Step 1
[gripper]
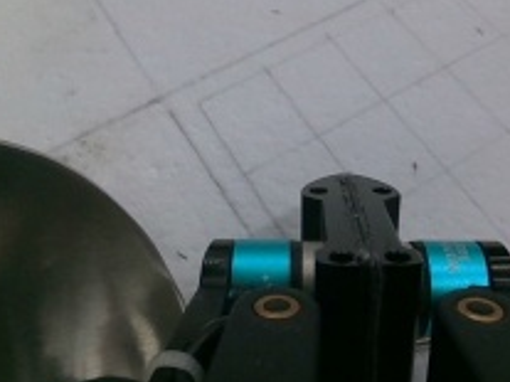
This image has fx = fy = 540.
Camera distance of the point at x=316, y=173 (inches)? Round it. 5
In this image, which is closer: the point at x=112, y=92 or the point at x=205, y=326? point at x=205, y=326
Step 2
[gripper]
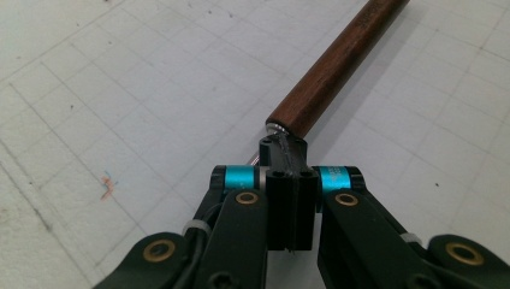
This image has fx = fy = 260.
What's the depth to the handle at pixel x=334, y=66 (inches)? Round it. 5
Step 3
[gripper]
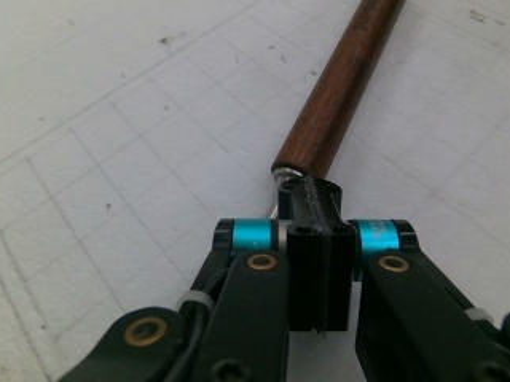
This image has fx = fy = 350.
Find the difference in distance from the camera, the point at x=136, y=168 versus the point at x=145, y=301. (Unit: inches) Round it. 1
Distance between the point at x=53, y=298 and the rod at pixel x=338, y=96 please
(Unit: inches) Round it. 4
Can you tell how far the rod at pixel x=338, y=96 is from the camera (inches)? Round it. 4
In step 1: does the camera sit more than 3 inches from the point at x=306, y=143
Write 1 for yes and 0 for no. 1
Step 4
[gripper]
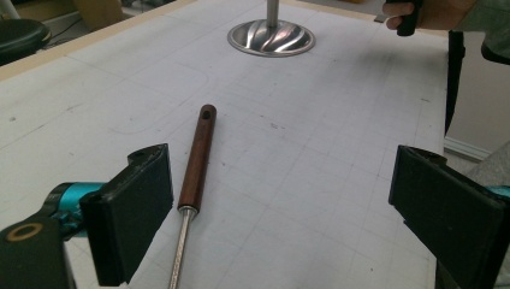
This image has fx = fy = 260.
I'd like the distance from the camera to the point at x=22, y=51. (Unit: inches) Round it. 35
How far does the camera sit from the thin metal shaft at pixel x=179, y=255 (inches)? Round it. 7
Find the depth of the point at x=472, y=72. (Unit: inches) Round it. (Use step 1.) 5
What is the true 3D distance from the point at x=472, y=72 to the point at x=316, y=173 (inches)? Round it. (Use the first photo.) 2
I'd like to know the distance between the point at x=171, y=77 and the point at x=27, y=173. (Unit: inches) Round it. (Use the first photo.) 2
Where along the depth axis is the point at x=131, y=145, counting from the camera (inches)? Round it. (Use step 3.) 6
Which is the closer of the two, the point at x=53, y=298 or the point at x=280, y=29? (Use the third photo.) point at x=53, y=298
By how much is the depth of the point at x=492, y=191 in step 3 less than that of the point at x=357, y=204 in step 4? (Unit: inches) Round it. 4
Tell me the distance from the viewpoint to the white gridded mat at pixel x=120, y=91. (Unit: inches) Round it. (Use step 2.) 6
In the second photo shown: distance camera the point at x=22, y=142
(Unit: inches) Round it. 5
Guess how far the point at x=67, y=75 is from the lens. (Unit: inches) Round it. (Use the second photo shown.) 6
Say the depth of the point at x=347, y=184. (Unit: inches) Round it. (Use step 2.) 3
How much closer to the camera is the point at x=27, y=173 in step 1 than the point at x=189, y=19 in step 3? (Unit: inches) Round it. 3
